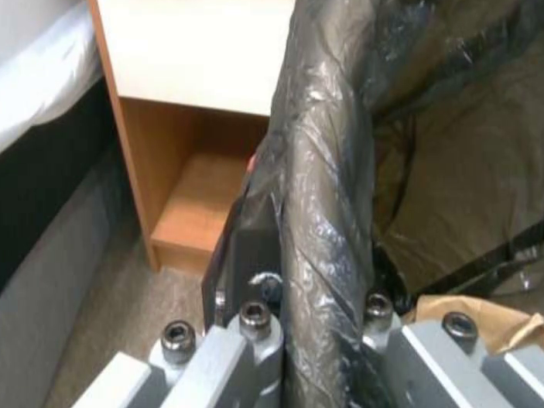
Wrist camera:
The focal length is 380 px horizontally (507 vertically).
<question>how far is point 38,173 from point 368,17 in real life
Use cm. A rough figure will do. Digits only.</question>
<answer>42</answer>
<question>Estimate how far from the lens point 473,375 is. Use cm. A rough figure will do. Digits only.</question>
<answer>8</answer>
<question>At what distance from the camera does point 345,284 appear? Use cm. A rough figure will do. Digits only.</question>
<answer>10</answer>
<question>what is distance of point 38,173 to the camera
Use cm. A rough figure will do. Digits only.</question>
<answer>42</answer>
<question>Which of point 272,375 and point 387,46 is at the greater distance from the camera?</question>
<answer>point 387,46</answer>
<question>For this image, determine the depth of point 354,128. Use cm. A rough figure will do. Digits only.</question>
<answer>12</answer>
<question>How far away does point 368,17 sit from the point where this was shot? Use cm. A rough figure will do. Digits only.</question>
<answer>13</answer>
